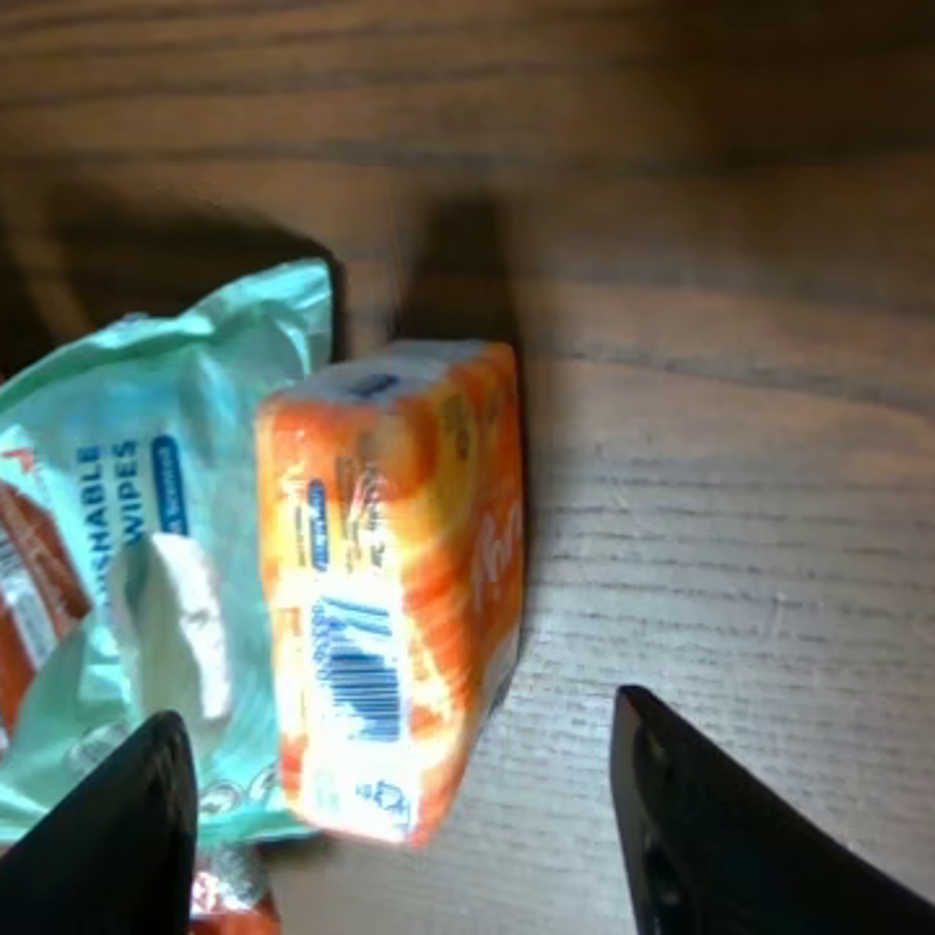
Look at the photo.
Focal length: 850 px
I need to know which of the orange pack at (x=390, y=440) and the teal packet is farther from the camera. Answer in a sentence.
=> The teal packet is the farther one.
Please work out how wide the black barcode at (x=354, y=650) is. (Unit: cm) Tell me briefly.
=> About 1.2 centimeters across.
Depth to the black barcode at (x=354, y=650), please. (Unit: cm) Tell me briefly.
=> About 12.2 centimeters.
